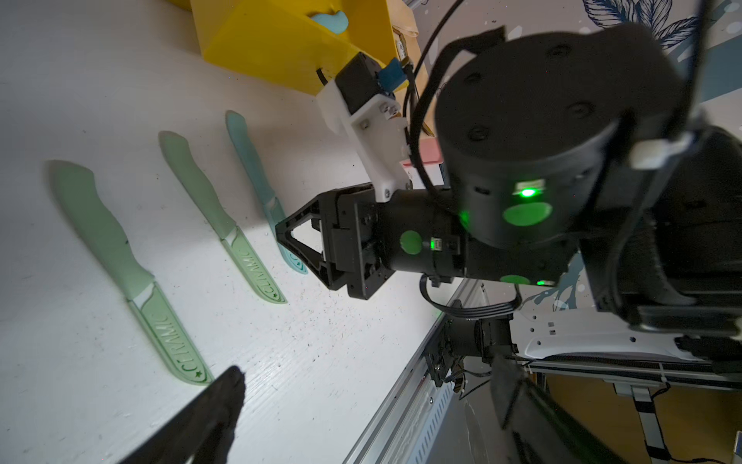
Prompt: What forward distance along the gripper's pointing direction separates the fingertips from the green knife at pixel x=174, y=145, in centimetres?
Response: About 16.1 centimetres

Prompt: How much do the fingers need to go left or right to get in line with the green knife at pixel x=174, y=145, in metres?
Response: Left: 0.164 metres

